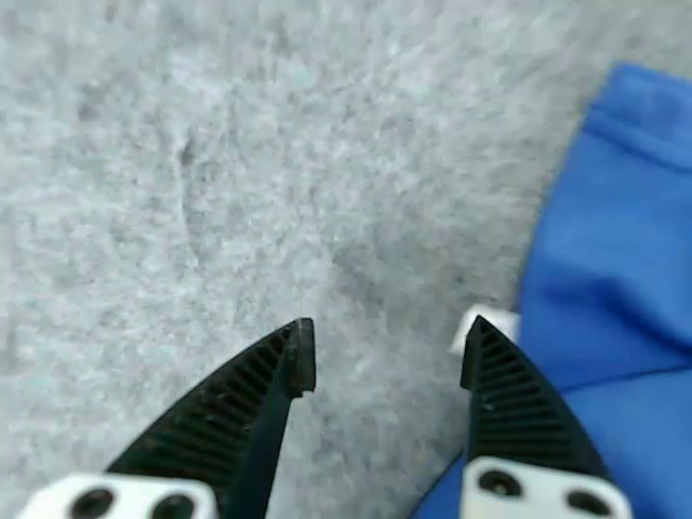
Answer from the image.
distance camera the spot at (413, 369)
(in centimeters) 15.6 cm.
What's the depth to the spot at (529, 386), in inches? 3.9 in or so.
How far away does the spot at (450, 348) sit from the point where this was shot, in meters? Maybe 0.155 m.
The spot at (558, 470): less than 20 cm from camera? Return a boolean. True
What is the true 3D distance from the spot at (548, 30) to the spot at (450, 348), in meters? About 0.093 m.
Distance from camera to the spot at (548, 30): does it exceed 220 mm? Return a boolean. False
